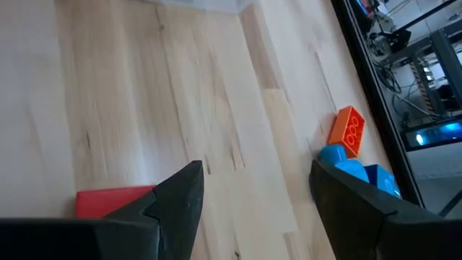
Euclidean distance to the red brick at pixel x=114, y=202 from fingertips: 83 mm
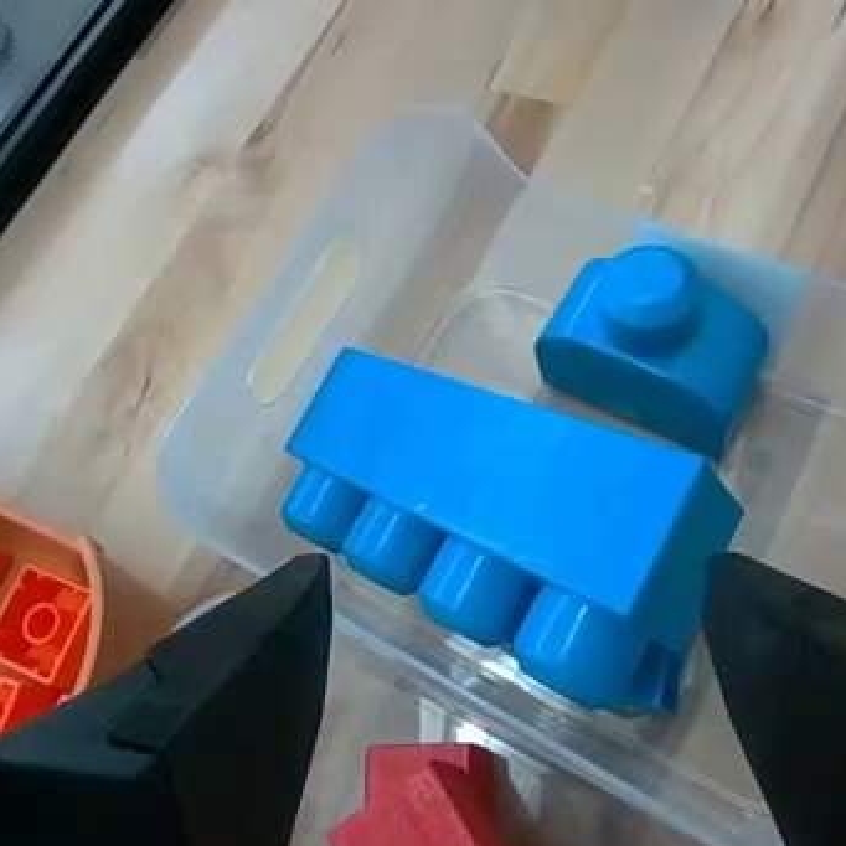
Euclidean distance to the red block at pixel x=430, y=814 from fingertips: 92 mm
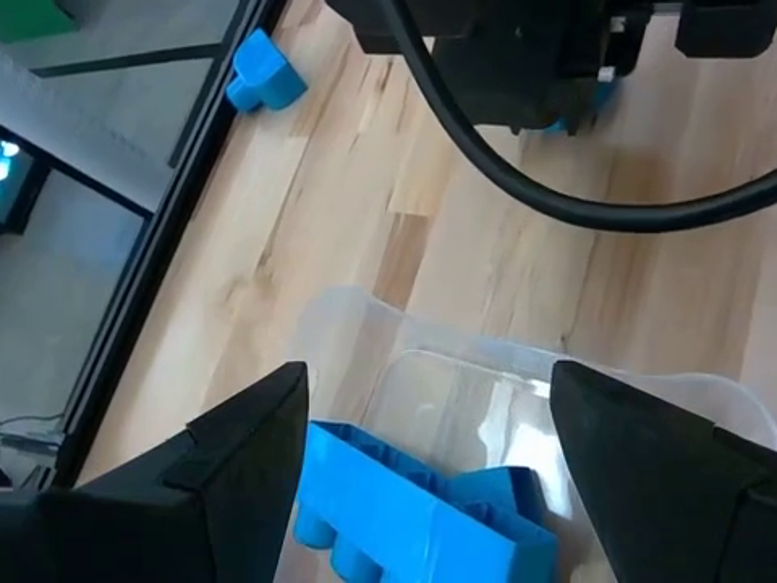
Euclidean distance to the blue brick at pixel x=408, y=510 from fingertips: 121 mm
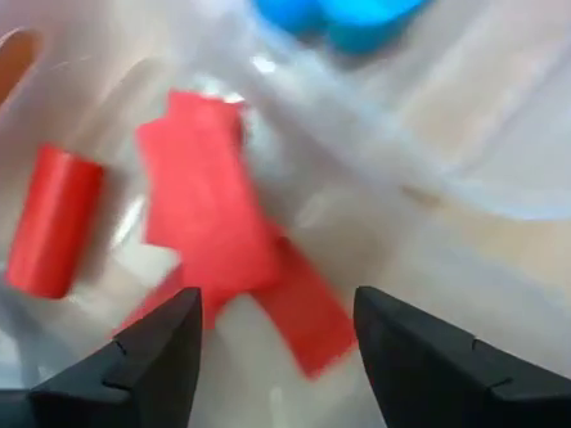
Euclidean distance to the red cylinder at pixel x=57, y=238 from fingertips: 124 mm
